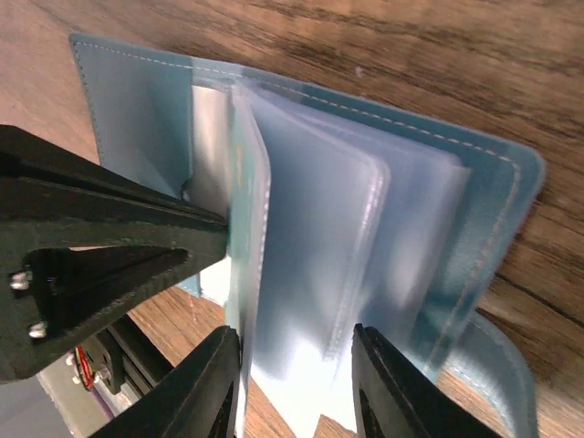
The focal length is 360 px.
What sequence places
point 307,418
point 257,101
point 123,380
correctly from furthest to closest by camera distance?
point 123,380 → point 307,418 → point 257,101

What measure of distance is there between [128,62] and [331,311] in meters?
0.111

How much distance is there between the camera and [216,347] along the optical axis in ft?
0.259

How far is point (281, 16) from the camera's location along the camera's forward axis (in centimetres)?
9.6

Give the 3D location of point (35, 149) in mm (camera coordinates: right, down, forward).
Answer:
(-78, -21, 107)

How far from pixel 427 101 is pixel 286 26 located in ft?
0.144

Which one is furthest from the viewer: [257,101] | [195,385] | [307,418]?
[307,418]

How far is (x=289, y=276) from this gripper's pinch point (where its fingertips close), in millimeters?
21

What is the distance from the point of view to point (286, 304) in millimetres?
113

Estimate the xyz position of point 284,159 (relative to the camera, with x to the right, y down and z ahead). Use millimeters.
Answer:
(-2, -16, 94)

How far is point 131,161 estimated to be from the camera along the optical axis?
14.8 cm

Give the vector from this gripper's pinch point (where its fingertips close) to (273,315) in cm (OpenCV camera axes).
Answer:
(-0.7, -0.2, 2.3)

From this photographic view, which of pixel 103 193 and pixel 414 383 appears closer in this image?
pixel 414 383

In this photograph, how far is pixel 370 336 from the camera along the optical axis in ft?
0.281

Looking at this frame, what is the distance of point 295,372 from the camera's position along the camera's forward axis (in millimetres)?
125

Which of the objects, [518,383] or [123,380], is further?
[123,380]

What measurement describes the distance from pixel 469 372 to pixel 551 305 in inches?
1.10

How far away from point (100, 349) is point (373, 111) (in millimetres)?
308

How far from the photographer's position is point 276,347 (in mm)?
124

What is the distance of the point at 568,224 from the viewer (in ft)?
0.228

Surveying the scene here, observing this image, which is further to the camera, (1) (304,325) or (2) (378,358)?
(1) (304,325)

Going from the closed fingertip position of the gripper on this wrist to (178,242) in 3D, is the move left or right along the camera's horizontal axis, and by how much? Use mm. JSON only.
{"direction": "left", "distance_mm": 39}

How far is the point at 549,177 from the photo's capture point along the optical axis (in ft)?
0.227

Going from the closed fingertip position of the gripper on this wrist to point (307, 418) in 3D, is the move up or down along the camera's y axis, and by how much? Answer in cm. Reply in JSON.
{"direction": "down", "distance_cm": 4.2}

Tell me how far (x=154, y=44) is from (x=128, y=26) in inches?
0.72

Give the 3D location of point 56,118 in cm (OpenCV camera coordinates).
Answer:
(-14.8, -6.4, 22.2)

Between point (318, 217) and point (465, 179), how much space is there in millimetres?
36
